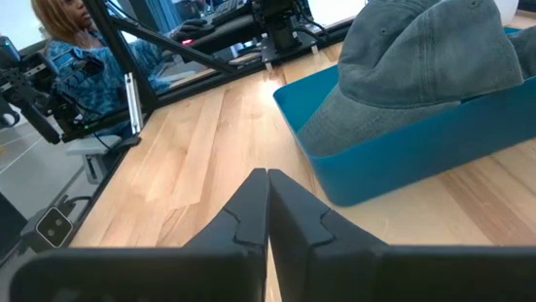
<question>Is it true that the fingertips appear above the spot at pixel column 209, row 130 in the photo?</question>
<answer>No.</answer>
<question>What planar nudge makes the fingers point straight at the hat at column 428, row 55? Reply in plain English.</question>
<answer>To face the hat at column 428, row 55 head-on, the hand should translate 15.1 centimeters right and 2.1 centimeters up.</answer>
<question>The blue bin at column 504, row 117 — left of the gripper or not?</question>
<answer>No.</answer>
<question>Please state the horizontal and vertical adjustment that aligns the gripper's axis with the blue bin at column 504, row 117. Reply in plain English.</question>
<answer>The in-plane displacement from the gripper axis to the blue bin at column 504, row 117 amounts to 21.8 centimeters right and 3.0 centimeters down.</answer>
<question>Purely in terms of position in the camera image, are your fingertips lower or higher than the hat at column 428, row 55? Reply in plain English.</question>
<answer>In the camera image, the fingertips appear lower than the hat at column 428, row 55.</answer>
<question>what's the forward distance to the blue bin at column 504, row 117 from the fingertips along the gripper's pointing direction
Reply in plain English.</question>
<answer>Projected onto the approach axis, the distance from the fingertips to the blue bin at column 504, row 117 comes to 16.1 centimeters.</answer>
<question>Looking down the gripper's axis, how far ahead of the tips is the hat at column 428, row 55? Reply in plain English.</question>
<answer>The remaining forward travel before the fingers are even with the hat at column 428, row 55 is 17.8 centimeters.</answer>
